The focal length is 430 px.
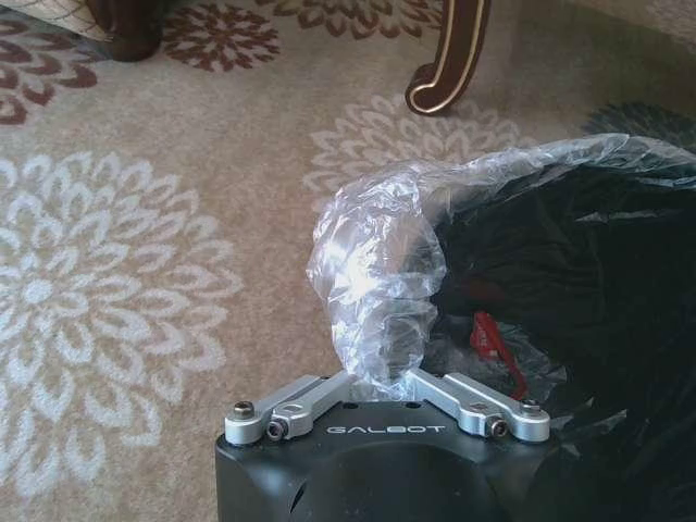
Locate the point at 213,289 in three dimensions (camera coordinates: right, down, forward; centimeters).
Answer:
(-16.7, 2.8, 52.3)

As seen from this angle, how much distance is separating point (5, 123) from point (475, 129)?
733 mm

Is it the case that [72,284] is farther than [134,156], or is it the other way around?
[134,156]

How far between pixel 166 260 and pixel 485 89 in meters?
0.666

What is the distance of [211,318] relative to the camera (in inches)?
19.85

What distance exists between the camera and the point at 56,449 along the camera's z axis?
0.410 m

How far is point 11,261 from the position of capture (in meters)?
0.502

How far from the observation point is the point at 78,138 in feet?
2.008

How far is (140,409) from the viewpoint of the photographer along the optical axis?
44.0 cm

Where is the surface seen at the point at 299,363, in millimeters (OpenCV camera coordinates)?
(-58, 111, 492)

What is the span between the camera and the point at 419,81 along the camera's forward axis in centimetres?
72.3

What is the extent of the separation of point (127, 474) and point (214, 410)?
9.6cm

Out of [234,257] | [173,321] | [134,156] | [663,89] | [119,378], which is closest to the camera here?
[119,378]

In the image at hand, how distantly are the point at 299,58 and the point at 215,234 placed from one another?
0.421 metres

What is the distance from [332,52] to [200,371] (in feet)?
2.110

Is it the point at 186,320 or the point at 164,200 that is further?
the point at 164,200

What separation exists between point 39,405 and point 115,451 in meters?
0.094

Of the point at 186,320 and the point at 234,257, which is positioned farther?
the point at 234,257

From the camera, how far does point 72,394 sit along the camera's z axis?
438 mm

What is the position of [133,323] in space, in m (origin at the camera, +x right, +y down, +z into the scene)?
(-0.247, 0.065, 0.486)

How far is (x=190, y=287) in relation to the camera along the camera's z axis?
520mm

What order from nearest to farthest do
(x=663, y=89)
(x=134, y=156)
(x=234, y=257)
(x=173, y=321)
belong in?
(x=173, y=321), (x=234, y=257), (x=134, y=156), (x=663, y=89)

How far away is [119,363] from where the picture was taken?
461mm
